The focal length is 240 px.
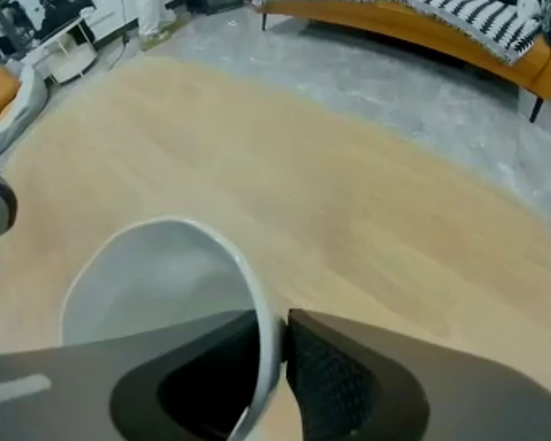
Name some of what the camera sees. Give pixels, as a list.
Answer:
- cup (154,283)

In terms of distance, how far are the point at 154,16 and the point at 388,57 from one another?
1.755 metres

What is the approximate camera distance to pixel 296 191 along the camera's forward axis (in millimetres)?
217

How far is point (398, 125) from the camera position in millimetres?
812

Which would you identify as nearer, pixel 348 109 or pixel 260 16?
pixel 348 109

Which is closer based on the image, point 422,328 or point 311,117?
point 422,328

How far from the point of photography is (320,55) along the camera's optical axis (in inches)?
43.45

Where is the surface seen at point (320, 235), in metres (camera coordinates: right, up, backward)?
(0.036, -0.012, -0.195)

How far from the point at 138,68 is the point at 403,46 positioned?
136.6cm

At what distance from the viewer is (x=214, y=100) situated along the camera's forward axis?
0.302m

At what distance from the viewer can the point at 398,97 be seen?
87.9 centimetres

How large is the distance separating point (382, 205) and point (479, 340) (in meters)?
0.128

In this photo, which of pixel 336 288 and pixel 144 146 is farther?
pixel 144 146

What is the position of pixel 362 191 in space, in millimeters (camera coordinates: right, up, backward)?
(77, 25, -206)

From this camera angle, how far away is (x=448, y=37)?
0.691m

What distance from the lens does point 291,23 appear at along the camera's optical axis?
135.8cm

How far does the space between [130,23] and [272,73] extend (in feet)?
7.290

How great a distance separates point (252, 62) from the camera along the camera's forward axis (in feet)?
3.820
